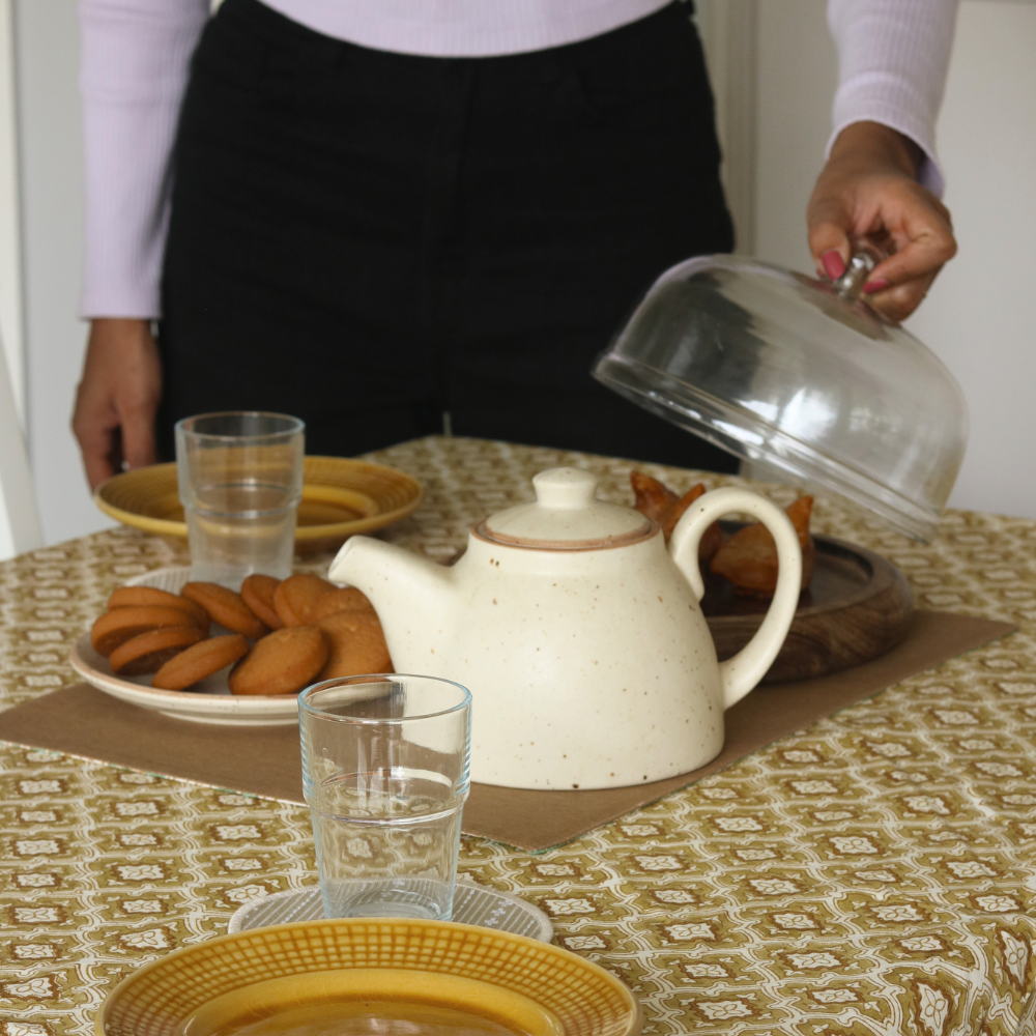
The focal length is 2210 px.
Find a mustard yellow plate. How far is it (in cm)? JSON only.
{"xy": [320, 507], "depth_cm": 167.4}
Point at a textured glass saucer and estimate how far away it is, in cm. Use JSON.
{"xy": [463, 912], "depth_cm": 97.4}
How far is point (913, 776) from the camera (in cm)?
113.0
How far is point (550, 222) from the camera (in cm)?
189.8
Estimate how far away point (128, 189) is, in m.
2.01
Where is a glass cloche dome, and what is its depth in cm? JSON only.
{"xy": [798, 382], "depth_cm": 123.1}
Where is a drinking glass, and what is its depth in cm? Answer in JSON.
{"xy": [385, 792], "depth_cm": 94.4}
